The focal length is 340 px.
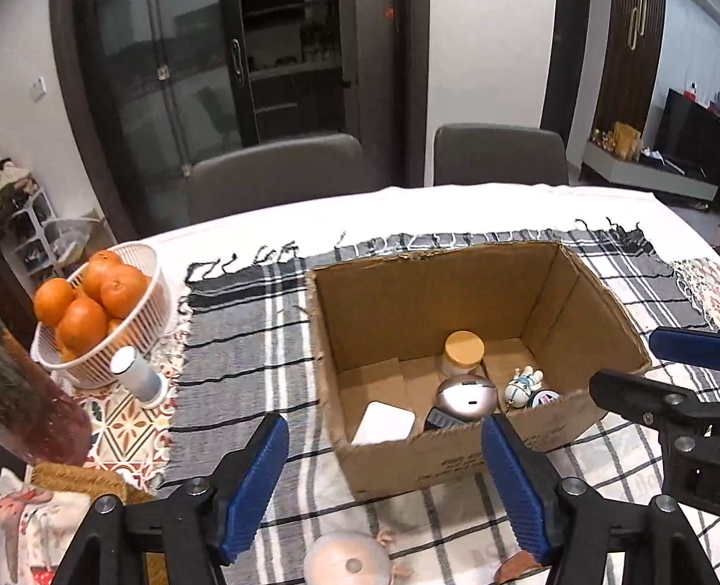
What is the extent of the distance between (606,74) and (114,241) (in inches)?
135.82

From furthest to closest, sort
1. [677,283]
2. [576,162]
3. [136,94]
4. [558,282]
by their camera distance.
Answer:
[576,162], [136,94], [677,283], [558,282]

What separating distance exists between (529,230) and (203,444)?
0.592 meters

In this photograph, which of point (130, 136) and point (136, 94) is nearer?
point (136, 94)

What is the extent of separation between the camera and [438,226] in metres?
0.568

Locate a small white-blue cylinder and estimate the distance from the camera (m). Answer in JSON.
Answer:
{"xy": [138, 376], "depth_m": 0.321}

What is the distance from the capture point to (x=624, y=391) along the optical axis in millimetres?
103

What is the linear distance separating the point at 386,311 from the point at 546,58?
1.606 metres

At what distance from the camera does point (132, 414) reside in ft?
1.121

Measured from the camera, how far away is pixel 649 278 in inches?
17.96

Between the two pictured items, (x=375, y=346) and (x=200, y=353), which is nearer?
(x=375, y=346)

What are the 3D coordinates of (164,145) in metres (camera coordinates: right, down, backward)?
(-0.912, -0.706, -1.311)

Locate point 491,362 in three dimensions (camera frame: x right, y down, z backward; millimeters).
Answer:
(143, 75, -349)

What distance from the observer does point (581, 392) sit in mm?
169

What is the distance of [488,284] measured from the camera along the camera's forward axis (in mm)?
304

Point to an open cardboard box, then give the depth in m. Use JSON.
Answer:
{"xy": [417, 298], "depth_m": 0.302}

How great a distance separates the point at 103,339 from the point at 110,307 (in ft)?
0.133

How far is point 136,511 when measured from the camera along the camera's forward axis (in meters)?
0.068

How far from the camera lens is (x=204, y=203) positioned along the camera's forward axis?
2.113 feet
